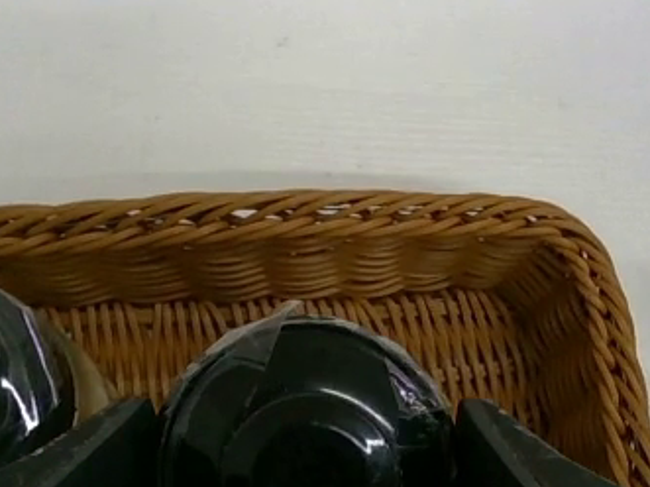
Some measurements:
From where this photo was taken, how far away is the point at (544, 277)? About 11.5 in
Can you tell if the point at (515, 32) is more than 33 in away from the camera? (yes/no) No
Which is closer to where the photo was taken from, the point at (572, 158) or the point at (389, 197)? The point at (389, 197)
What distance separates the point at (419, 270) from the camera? About 11.9 in
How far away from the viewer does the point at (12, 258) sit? About 10.0 in
